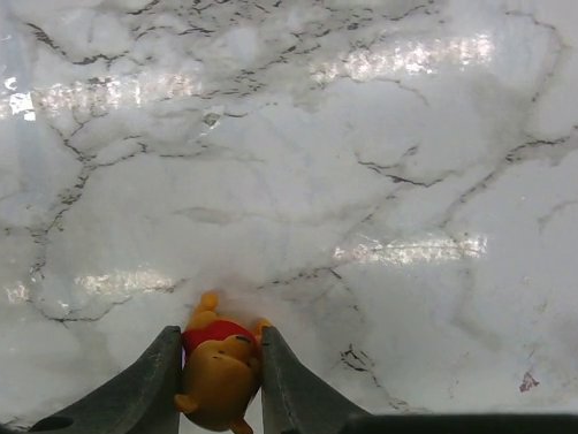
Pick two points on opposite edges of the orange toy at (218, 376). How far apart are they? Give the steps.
Real span ≈ 3.5 cm
Edge pixels: (210, 429), (228, 318)
Apparent span = √((228 − 210)² + (429 − 318)²) = 112 px
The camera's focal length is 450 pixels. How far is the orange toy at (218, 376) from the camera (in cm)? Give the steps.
Depth = focal length × real span ÷ apparent span = 450 × 3.5 ÷ 112 = 14.1 cm
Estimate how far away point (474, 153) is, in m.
0.149
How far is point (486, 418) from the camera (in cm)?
3.4
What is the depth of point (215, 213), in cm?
15.6
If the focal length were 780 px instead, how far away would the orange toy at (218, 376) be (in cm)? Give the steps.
Depth = focal length × real span ÷ apparent span = 780 × 3.5 ÷ 112 = 24.4 cm
